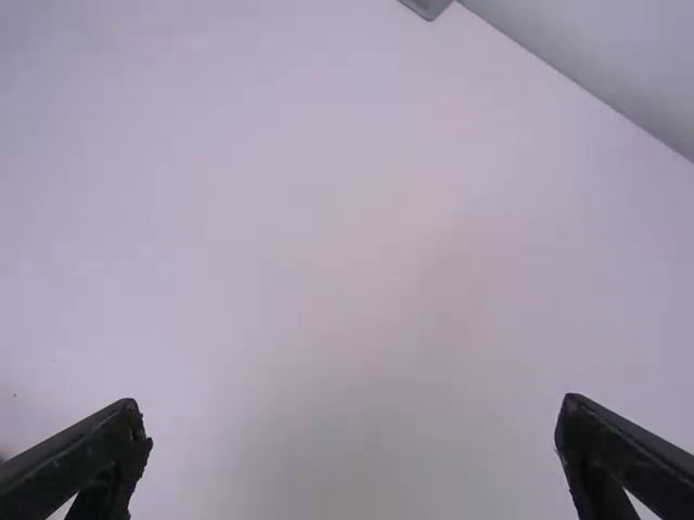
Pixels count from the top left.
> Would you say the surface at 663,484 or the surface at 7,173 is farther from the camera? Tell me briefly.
It would be the surface at 7,173.
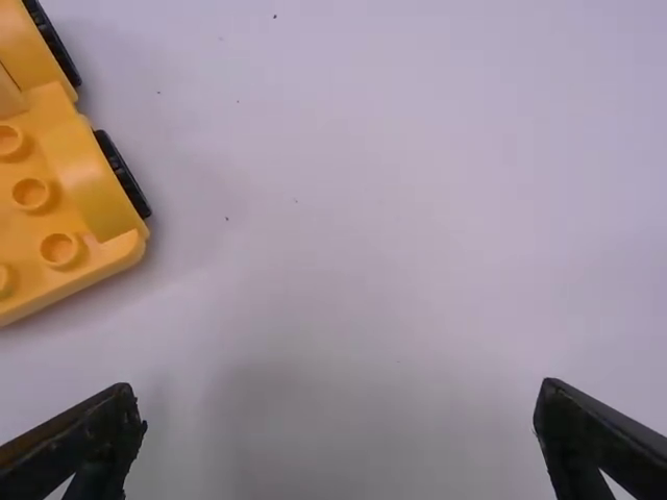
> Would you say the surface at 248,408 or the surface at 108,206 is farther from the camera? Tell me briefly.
It would be the surface at 248,408.
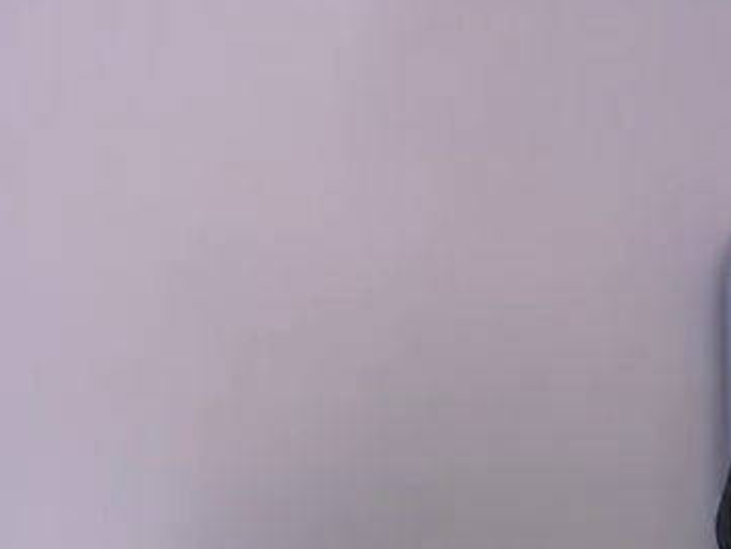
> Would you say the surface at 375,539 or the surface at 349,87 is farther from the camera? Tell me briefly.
It would be the surface at 349,87.
